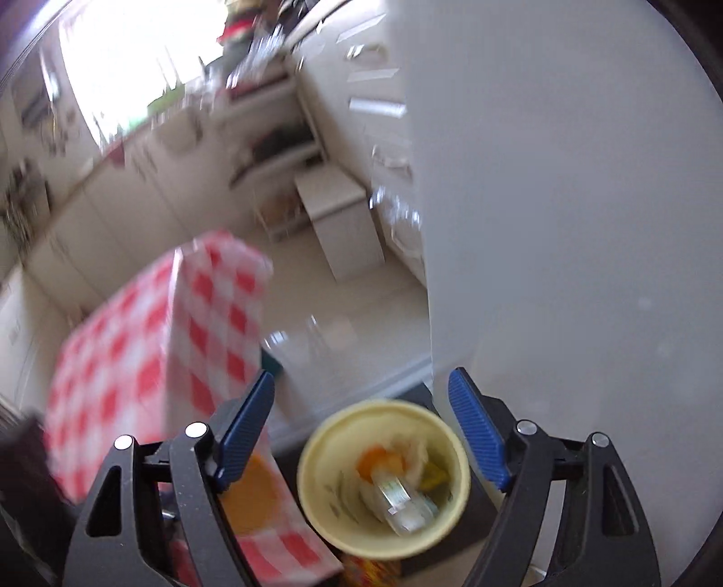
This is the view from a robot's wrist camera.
**Question:** I want to know how far point 515,357 is from the camera. Give it in cm. Leave out the unit.
**Answer:** 14.9

**Question:** Estimate depth: point 335,373. Give it in cm. Leave out the unit.
**Answer:** 69.7

**Question:** What is the depth value of point 346,203? Give it in cm. Leave out the unit.
**Answer:** 72.8

**Question:** How much is the distance from point 345,426 to point 335,373? Give it in cm. Leave out the unit.
**Answer:** 33.1

**Question:** Is it point 421,481 or point 198,98 that's farther from the camera?
**Answer:** point 198,98

